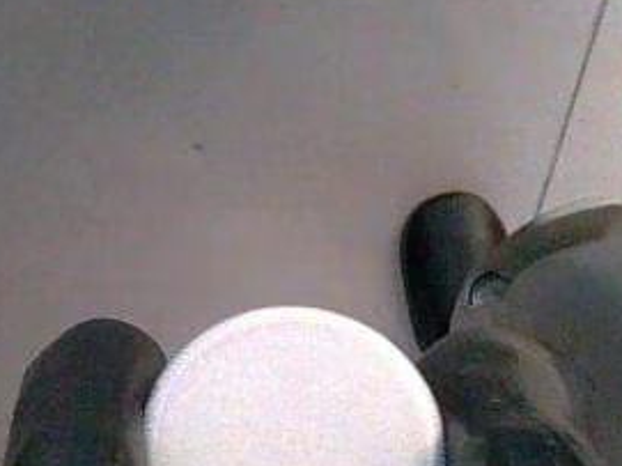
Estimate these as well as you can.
depth of the spot at (246,228)
(1) 35.6 inches (2) 25.1 inches
-> 2
How far off is the spot at (425,99) from the spot at (246,228)?
(1) 5.7 inches (2) 10.8 inches
-> 1
distance the spot at (127,127) and the spot at (260,97)
(1) 1.8 inches (2) 2.6 inches (3) 1.3 inches (4) 3.7 inches
-> 4
Work out how far the spot at (161,462) is from the camera's viewpoint.
(1) 3.2 inches (2) 7.1 inches
-> 1
How long would a straight line from the spot at (297,131) to the spot at (161,462) be?
(1) 12.3 inches (2) 22.1 inches
-> 2
